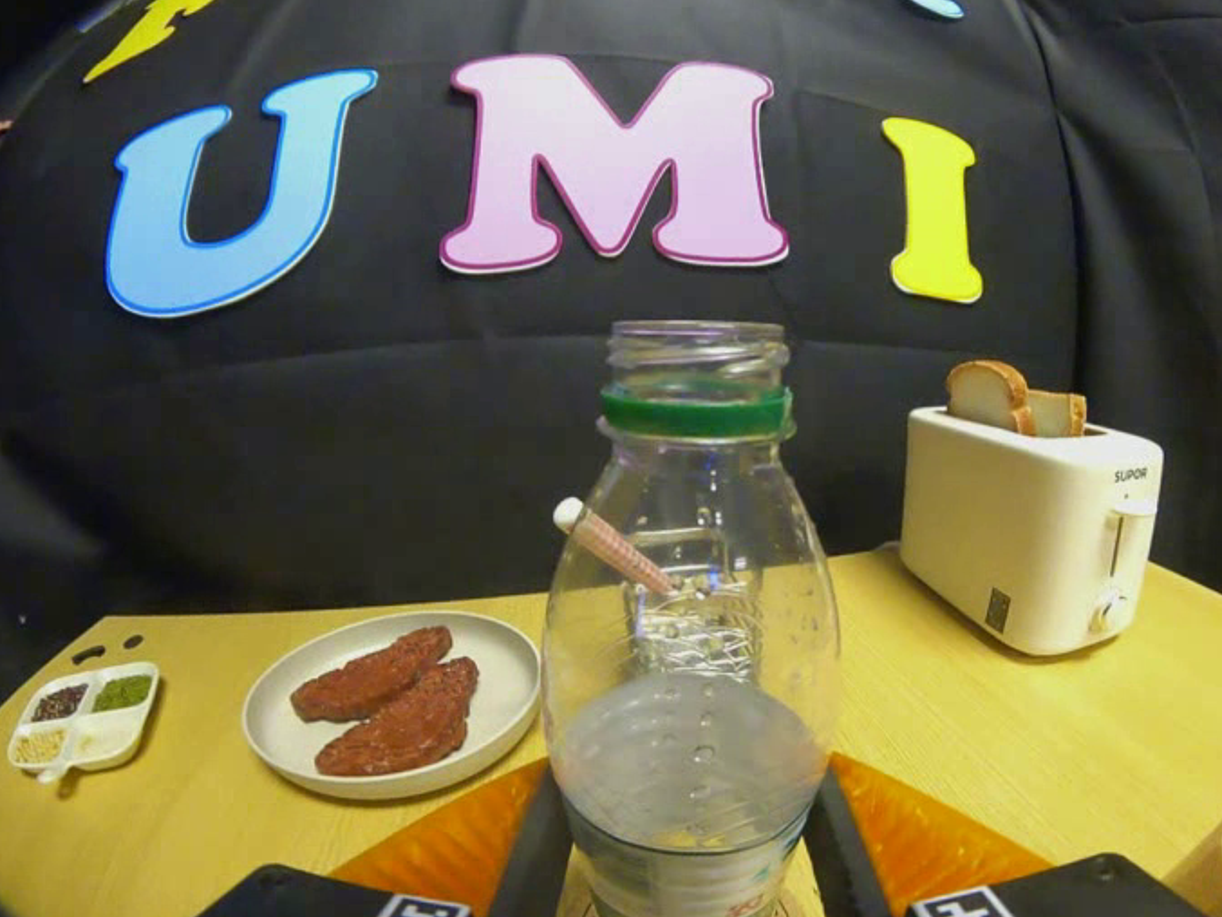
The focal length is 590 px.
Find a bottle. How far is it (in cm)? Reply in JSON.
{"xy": [693, 659], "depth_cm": 9.2}
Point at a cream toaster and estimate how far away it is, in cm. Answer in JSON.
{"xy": [1031, 505], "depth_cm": 32.7}
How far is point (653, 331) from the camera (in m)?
0.086
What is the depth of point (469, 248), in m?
0.453
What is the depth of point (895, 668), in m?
0.368
